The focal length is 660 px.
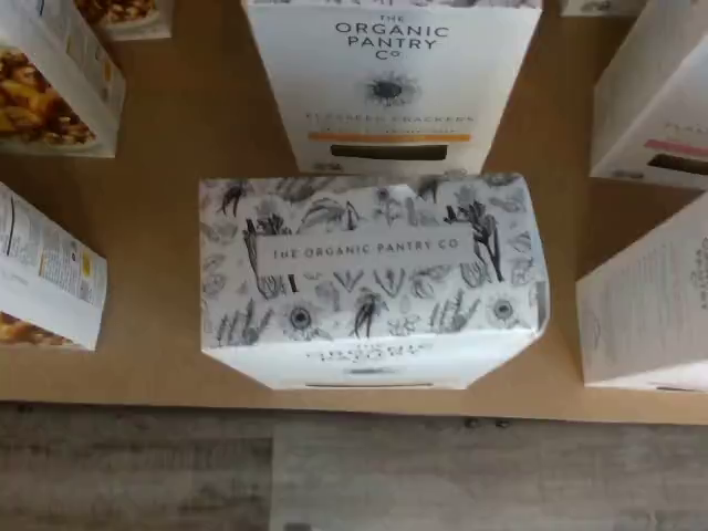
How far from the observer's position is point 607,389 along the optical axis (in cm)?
40.6

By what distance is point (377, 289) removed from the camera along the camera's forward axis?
0.234m

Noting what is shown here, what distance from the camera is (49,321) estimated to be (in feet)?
1.151

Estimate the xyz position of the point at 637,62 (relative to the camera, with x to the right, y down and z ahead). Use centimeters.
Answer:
(14.9, -11.7, 36.6)

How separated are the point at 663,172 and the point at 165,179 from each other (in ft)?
1.044

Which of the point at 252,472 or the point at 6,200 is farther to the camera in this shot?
the point at 252,472

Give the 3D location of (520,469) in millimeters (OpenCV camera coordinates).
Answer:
(109, 133, 466)

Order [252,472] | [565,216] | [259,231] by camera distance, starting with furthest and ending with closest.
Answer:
[252,472]
[565,216]
[259,231]

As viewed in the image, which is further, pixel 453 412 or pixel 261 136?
pixel 261 136

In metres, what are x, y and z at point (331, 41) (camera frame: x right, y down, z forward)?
(-0.014, -0.105, 0.297)

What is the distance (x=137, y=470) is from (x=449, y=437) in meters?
0.220

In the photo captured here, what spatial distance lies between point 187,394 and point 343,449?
0.123 meters

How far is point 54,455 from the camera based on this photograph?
1.547 ft

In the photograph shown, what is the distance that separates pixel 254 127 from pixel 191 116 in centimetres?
4.3

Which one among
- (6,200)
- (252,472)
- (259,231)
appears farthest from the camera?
(252,472)

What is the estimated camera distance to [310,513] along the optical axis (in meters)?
0.460

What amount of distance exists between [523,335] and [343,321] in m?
0.065

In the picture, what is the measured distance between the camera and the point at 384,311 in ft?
0.766

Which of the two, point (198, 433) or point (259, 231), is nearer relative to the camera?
point (259, 231)

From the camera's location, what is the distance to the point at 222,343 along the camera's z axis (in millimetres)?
233

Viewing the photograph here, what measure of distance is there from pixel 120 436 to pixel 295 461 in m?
0.126

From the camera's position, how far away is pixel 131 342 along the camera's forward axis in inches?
16.39

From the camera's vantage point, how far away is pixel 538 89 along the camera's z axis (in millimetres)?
460
